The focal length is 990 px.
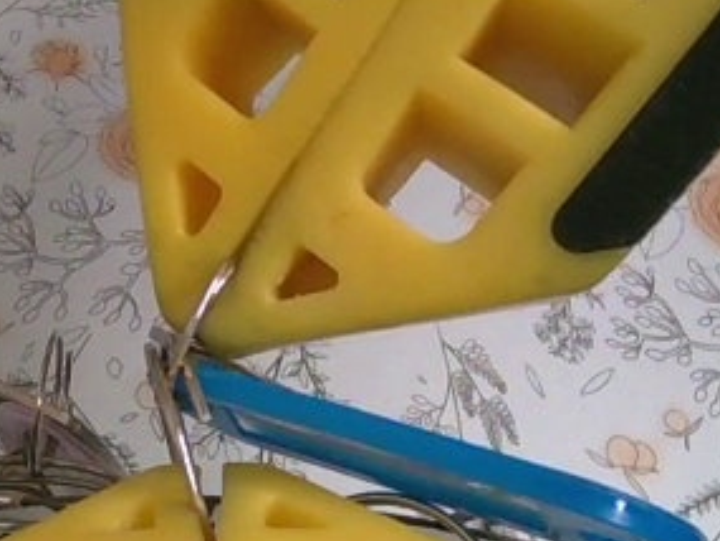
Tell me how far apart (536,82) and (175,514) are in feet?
0.154

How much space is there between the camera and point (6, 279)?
29.7cm

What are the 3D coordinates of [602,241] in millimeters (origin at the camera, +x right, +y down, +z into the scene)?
(18, -2, 78)

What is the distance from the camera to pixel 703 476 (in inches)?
11.71

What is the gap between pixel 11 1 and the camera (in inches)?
14.47

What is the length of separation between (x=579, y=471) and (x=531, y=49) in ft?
0.745

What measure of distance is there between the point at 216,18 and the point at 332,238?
22 millimetres

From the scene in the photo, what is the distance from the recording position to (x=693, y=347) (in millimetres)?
321

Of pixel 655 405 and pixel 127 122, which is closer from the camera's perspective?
pixel 655 405

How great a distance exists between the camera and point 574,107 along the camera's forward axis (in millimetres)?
84

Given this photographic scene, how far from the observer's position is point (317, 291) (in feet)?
0.291

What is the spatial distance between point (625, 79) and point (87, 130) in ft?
0.942

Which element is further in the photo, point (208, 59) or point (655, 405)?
point (655, 405)

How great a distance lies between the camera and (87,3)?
14.65 inches

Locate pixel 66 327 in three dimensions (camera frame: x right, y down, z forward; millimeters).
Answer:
(-88, 18, 292)

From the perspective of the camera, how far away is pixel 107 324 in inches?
11.56

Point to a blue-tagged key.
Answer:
(440, 461)

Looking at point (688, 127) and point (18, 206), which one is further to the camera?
point (18, 206)
